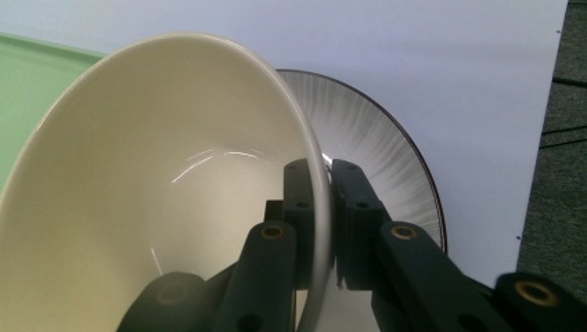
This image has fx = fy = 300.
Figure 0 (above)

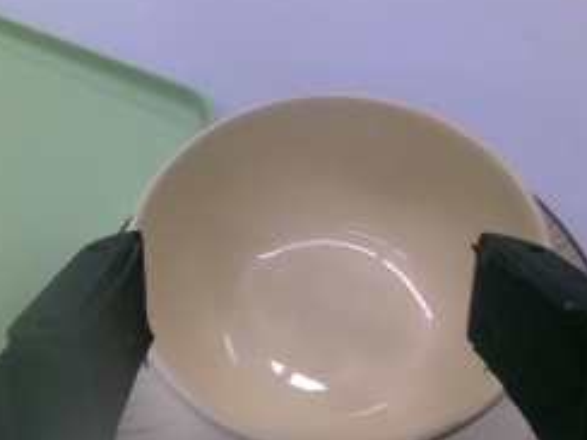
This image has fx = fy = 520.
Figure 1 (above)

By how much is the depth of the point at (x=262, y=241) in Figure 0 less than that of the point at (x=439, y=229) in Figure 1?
12.9 cm.
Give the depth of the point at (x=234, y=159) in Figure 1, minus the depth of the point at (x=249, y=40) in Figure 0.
-4.5 cm.
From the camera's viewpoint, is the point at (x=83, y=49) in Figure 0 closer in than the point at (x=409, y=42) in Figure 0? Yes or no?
No.
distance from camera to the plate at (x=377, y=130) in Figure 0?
About 15.0 cm.
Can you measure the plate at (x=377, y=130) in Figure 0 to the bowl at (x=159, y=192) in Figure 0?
About 11.5 cm.
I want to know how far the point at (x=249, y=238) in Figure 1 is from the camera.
About 20.1 cm.
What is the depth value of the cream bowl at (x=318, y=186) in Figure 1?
About 20.0 cm.
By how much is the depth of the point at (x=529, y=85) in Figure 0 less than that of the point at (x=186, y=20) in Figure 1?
18.3 cm.
